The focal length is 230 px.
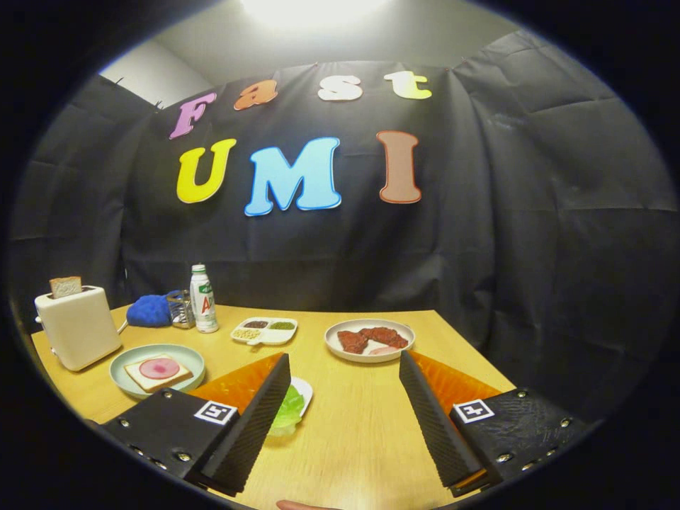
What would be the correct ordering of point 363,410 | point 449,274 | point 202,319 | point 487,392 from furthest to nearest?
point 449,274, point 202,319, point 363,410, point 487,392

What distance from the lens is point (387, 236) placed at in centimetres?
60.9

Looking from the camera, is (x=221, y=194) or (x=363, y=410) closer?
(x=363, y=410)

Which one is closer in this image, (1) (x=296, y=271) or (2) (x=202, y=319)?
(2) (x=202, y=319)

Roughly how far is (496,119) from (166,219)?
1.184 m

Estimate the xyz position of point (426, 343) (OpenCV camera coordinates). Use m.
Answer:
(0.153, 0.181, 0.366)

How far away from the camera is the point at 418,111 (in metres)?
0.572

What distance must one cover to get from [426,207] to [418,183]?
0.270ft

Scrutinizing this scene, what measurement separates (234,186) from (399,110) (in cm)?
60.3

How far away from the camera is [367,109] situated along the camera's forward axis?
61.7 cm

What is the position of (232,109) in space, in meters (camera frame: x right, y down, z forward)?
(-0.440, -0.680, 0.681)

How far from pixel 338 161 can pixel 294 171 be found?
0.134 m

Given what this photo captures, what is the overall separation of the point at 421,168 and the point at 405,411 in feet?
2.157

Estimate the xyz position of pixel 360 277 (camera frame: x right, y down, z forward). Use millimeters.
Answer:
(54, 68, 616)

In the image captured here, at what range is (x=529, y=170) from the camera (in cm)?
47.2

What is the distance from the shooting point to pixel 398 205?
1.981 ft

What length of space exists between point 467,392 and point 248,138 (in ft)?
2.876

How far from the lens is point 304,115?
64.4 centimetres

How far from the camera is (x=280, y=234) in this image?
0.634m

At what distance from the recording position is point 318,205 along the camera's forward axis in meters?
0.624

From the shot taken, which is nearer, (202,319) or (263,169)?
(202,319)

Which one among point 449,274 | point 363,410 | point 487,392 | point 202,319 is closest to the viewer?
point 487,392

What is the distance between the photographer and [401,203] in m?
0.603
